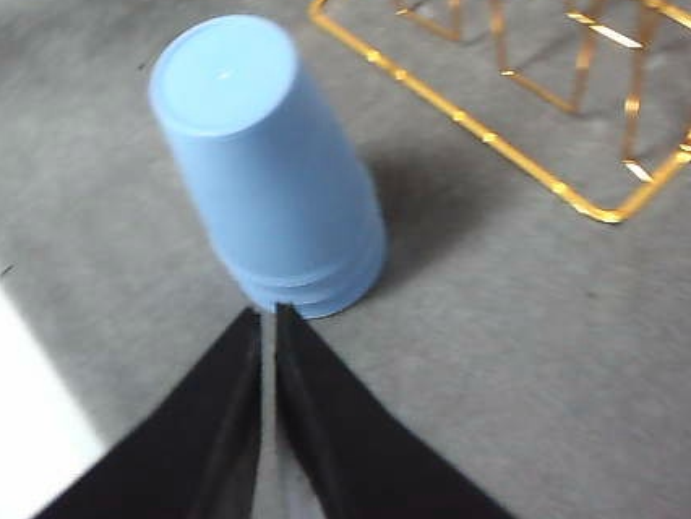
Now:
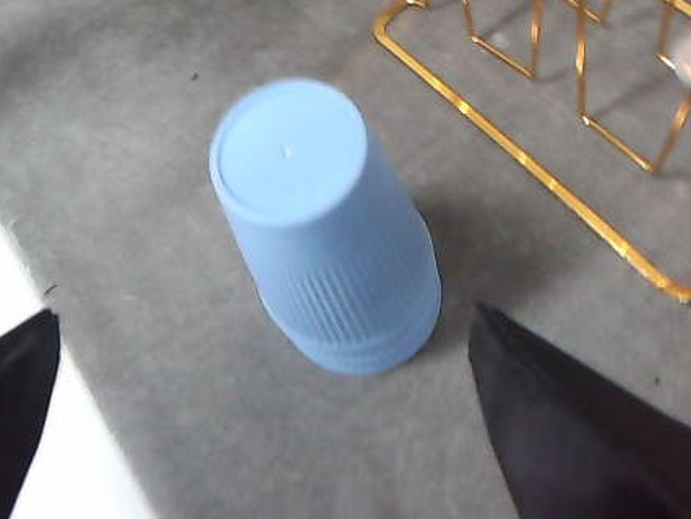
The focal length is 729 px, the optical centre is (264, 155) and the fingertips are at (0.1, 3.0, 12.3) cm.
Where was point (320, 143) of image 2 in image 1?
[253, 65]
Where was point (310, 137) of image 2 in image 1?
[244, 60]
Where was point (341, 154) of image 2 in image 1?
[273, 69]
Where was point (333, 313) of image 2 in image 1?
[278, 239]
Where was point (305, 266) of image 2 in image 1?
[246, 183]
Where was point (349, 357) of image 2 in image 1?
[300, 294]
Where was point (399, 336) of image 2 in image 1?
[346, 270]
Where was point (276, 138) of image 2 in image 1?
[213, 63]
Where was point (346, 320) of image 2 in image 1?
[291, 247]
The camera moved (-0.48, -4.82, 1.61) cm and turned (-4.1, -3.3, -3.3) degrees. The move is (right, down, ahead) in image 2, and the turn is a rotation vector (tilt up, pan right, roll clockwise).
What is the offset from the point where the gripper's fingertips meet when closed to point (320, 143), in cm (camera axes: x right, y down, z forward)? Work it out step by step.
Same point in image 1: (253, 65)
Lens distortion: small
Corrected for the turn = (253, 65) rotated by (4.1, 3.3, 3.3) degrees = (302, 12)
Parallax in y = 12 − 143 = -131 px
Pixels from centre = 12 − 155 = -143 px
Depth = (focal length × move down − pixels from centre × move ahead) ÷ parallax = (729 × (-4.82) − (-143) × 1.61) ÷ (-131) = (-3513.78 − (-230.23)) ÷ (-131) = -3283.55 ÷ (-131) = 25.1 cm
Right of the camera = (x − centre x) × depth ÷ focal length = (320 − 264) × 25.1 ÷ 729 = 1.9 cm
Down from the camera = (y − centre y) × depth ÷ focal length = (143 − 155) × 25.1 ÷ 729 = -0.4 cm
From the fingertips = (right, down, depth) − fingertips = (1.9, -0.4, 25.1) − (0.1, 3.0, 12.3) = (1.8, -3.4, 12.8) cm
Between the fingers? no
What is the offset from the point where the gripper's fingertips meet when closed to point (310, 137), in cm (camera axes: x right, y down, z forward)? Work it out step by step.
Same point in image 1: (244, 60)
Lens distortion: small
Corrected for the turn = (244, 60) rotated by (4.1, 3.3, 3.3) degrees = (293, 7)
Parallax in y = 7 − 137 = -130 px
Pixels from centre = 7 − 155 = -148 px
Depth = (focal length × move down − pixels from centre × move ahead) ÷ parallax = (729 × (-4.82) − (-148) × 1.61) ÷ (-130) = (-3513.78 − (-238.28)) ÷ (-130) = -3275.5 ÷ (-130) = 25.2 cm
Right of the camera = (x − centre x) × depth ÷ focal length = (310 − 264) × 25.2 ÷ 729 = 1.6 cm
Down from the camera = (y − centre y) × depth ÷ focal length = (137 − 155) × 25.2 ÷ 729 = -0.6 cm
From the fingertips = (right, down, depth) − fingertips = (1.6, -0.6, 25.2) − (0.1, 3.0, 12.3) = (1.5, -3.6, 12.9) cm
Between the fingers? no
